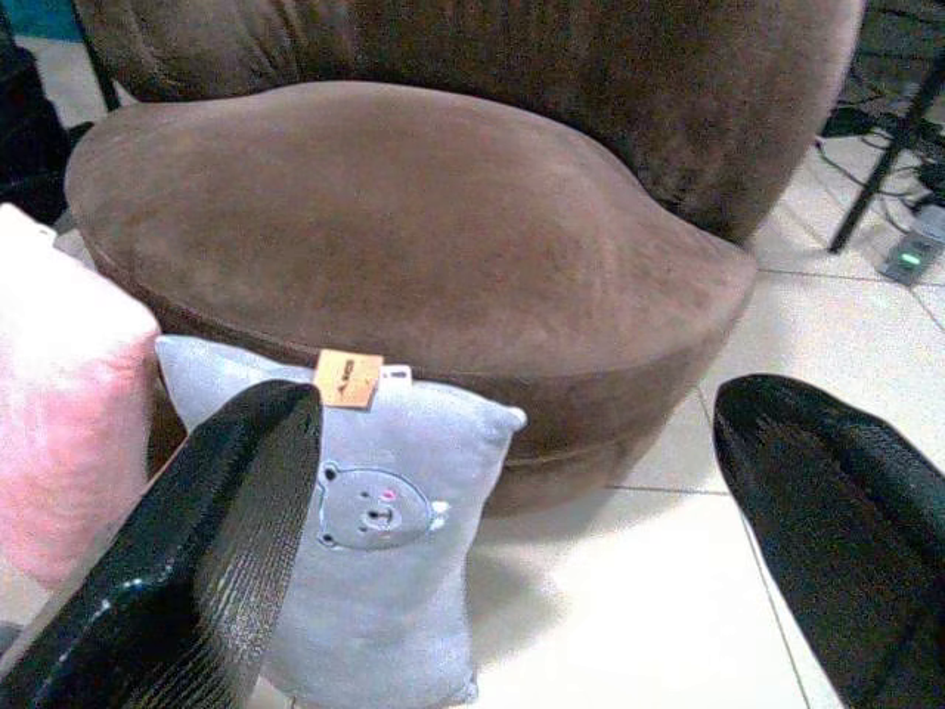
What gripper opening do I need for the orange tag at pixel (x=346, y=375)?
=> 4.9 cm
